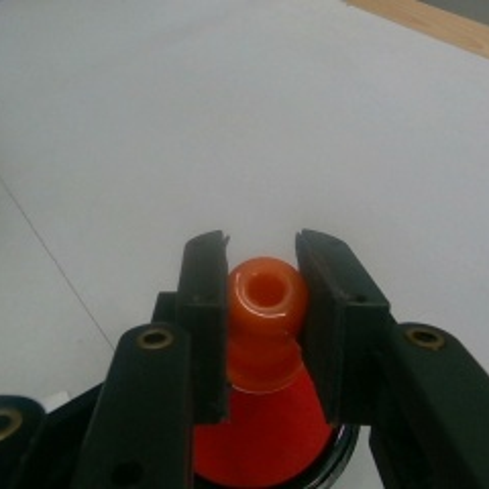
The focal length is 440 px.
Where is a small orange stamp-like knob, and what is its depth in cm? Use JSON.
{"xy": [267, 290], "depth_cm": 9.2}
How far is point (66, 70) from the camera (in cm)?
28.8
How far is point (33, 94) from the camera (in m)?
0.269
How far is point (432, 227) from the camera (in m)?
0.192
